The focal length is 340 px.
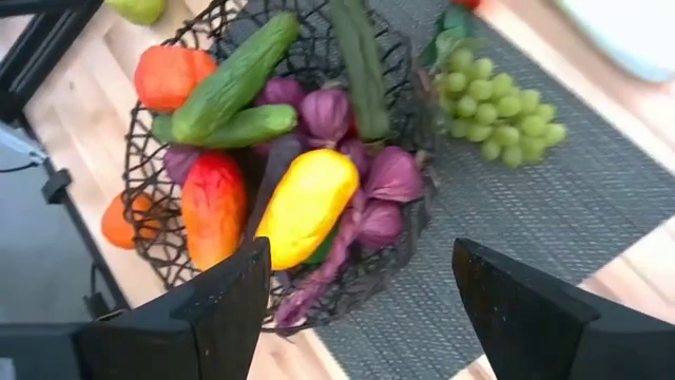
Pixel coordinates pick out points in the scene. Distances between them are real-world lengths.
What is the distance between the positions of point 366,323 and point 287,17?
0.32 metres

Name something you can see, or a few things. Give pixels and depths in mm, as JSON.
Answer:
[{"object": "yellow fruit", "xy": [306, 200], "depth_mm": 256}]

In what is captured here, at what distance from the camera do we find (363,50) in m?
0.26

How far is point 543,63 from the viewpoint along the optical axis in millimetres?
327

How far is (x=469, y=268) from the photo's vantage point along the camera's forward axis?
96 millimetres

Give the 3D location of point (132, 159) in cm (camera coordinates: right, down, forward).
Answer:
(-28.9, -4.9, 48.8)

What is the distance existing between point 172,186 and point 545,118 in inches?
15.00

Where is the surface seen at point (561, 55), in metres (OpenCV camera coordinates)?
(0.217, -0.132, 0.323)

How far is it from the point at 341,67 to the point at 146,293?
398mm

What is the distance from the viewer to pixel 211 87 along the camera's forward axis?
28.1 cm

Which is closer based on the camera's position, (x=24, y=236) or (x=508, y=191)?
(x=508, y=191)

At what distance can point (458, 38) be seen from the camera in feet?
0.99

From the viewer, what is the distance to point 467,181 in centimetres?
34.4

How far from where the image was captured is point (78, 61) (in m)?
0.54

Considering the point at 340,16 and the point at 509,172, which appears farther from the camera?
the point at 509,172

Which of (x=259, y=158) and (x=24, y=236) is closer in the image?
(x=259, y=158)

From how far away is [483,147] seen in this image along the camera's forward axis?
1.026 feet

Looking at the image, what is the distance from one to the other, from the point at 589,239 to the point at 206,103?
1.164ft
